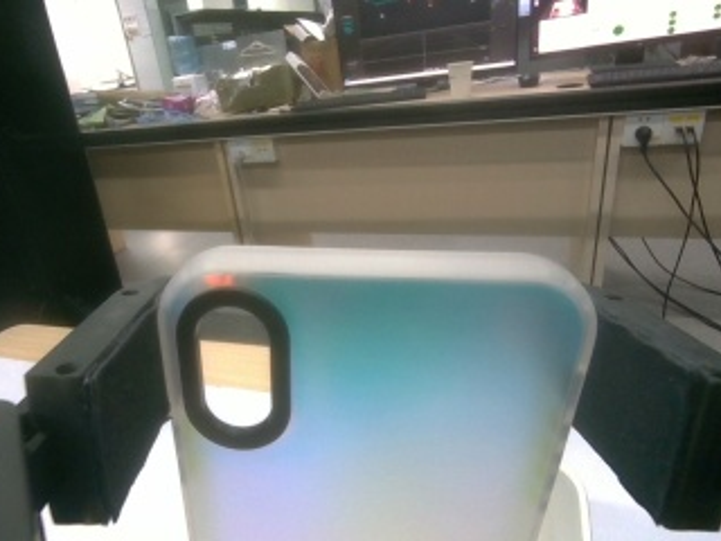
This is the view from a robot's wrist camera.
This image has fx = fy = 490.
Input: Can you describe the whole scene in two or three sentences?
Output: In the foreground, a phone case with a bluish, iridescent tint sits upright between two dark gripper jaws. Behind it is a long desk with screens, a keyboard, a small cup and a pile of assorted items. Black cables hang from a power outlet on the desk's front panel at the right.
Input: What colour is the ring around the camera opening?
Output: Black
Input: From the camera, how far is the point at (x=582, y=494), in inches?
Output: about 9.7 inches
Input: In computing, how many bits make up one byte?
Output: One byte is made up of eight bits.
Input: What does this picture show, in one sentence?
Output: A translucent phone case is held between two black gripper fingers, with a cluttered desk and computer screens in the background.
